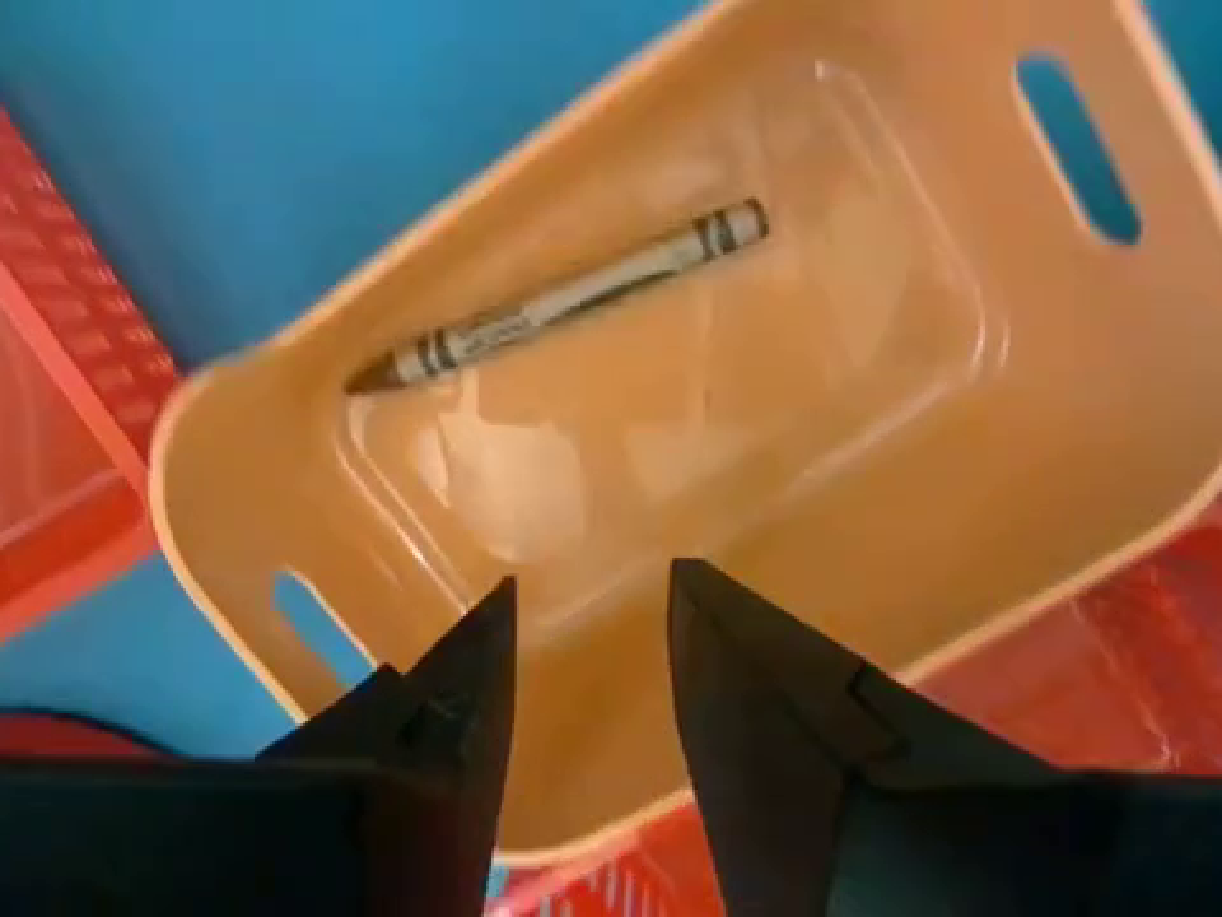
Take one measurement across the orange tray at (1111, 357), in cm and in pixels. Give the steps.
Physical size ≈ 15.0 cm
Opposite edges: (245, 661), (1199, 128)
Size in pixels = √((1199 − 245)² + (661 − 128)²) = 1093 px
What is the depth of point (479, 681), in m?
0.073
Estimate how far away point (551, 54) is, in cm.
16.2
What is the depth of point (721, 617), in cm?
8.9
